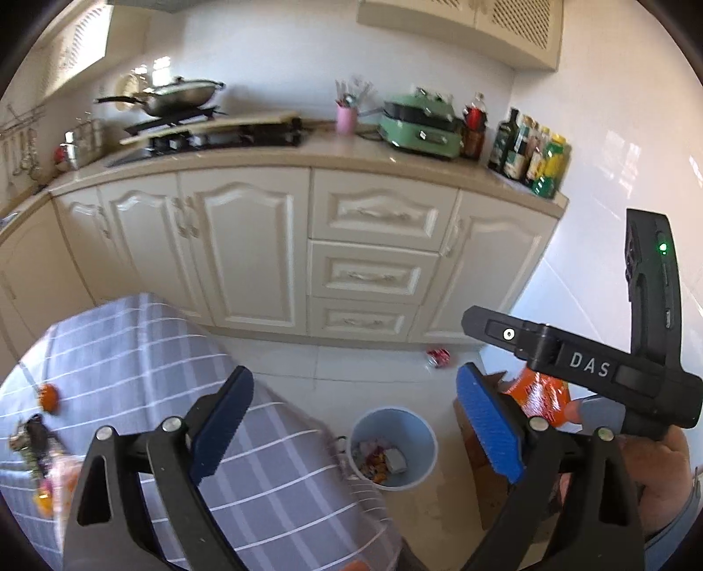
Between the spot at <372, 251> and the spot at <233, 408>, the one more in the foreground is the spot at <233, 408>.
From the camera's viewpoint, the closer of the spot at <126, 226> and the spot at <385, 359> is the spot at <126, 226>.
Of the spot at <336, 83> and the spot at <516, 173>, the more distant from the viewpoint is the spot at <336, 83>.
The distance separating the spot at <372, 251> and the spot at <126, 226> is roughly 89.9 cm.
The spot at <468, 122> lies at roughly 81.8 cm from the camera.
